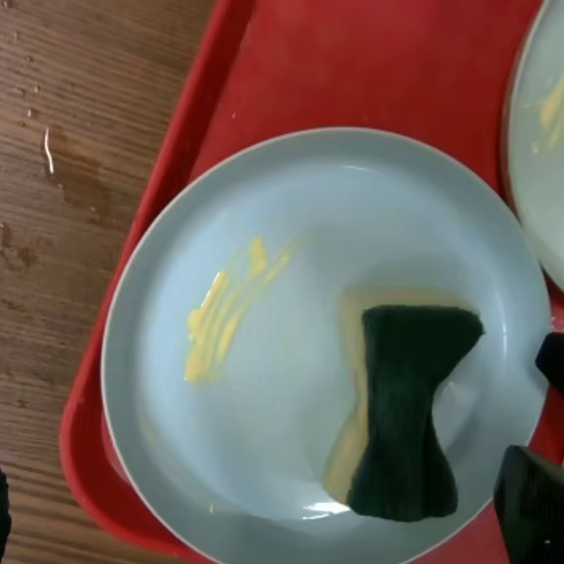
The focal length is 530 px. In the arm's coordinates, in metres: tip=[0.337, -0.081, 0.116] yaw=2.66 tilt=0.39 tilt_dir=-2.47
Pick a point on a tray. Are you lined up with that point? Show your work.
Tray: at (392, 65)
Spot straight below the gripper: (199, 342)
Gap right in the picture ≈ 0.080 m
Gap up in the picture ≈ 0.116 m
Picture right, in the arm's axes = (cos(yaw), sin(yaw)) = (cos(2.66), sin(2.66)) = (-0.886, 0.463)
Picture up, in the arm's axes = (-sin(yaw), cos(yaw)) = (-0.463, -0.886)
Move = gap right × picture right + gap up × picture up = 0.080 × (-0.886, 0.463) + 0.116 × (-0.463, -0.886) = (-0.125, -0.066) m
Target = tip + move = (0.337, -0.081) + (-0.125, -0.066) = (0.212, -0.147) m
Length of the move = √((-0.125)² + (-0.066)²) = 0.141 m
Lined up (within 0.02 m)? 0.141 ≥ 0.02, so no
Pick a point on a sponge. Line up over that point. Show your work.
Sponge: at (389, 477)
Spot straight below the gripper: (199, 342)
Gap right in the picture ≈ 0.072 m
Gap up in the picture ≈ -0.048 m
Picture right, in the arm's axes = (cos(yaw), sin(yaw)) = (cos(2.66), sin(2.66)) = (-0.886, 0.463)
Picture up, in the arm's axes = (-sin(yaw), cos(yaw)) = (-0.463, -0.886)
Move = gap right × picture right + gap up × picture up = 0.072 × (-0.886, 0.463) + (-0.048) × (-0.463, -0.886) = (-0.042, 0.076) m
Target = tip + move = (0.337, -0.081) + (-0.042, 0.076) = (0.295, -0.005) m
Length of the move = √((-0.042)² + 0.076²) = 0.087 m
Lined up before moving (within 0.02 m)? 0.087 ≥ 0.02, so no
